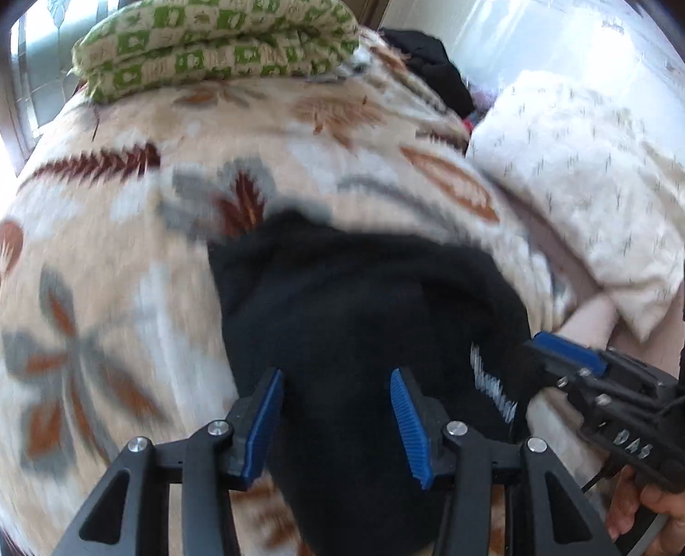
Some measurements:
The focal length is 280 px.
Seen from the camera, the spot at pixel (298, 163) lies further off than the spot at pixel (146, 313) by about 11.8 centimeters.
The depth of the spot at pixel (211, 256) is 17.1 centimeters.
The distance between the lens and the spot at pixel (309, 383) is 12.2 centimeters.
